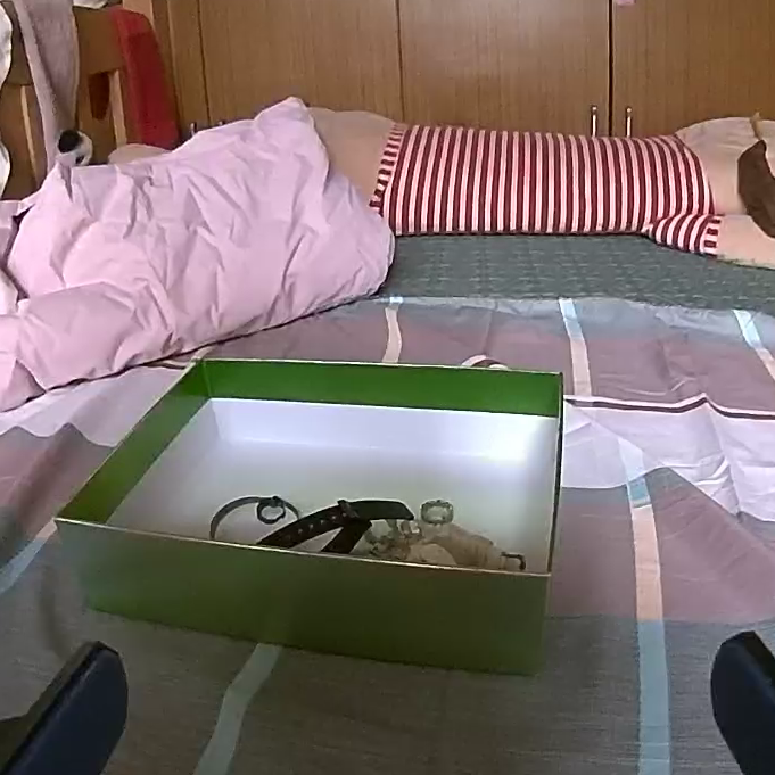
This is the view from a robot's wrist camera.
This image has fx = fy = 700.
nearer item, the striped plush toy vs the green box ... The green box.
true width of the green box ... 29.7cm.
